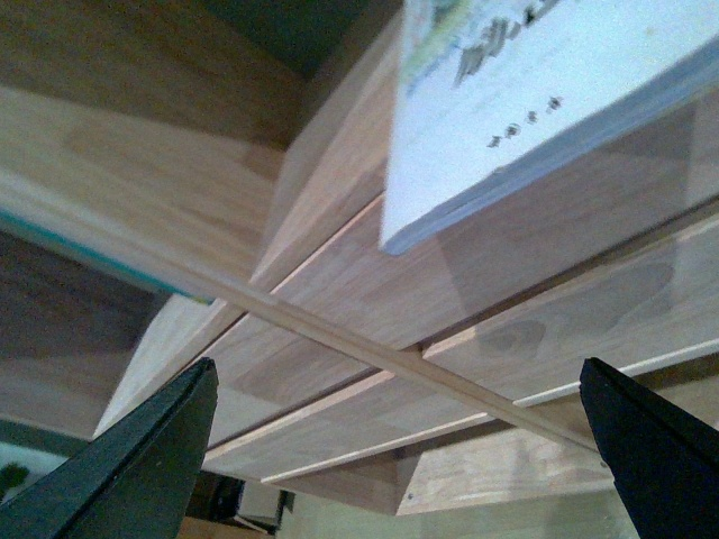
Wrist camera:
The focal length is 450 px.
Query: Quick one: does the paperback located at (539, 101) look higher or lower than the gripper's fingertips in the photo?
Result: higher
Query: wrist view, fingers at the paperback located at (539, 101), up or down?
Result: up
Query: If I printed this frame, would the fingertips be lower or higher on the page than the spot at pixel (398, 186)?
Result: lower
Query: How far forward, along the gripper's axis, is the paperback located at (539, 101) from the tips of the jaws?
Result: 67 mm
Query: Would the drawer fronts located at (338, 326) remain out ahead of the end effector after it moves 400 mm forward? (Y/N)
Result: N
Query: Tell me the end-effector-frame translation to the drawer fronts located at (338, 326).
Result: left: 26 mm, down: 156 mm, forward: 227 mm
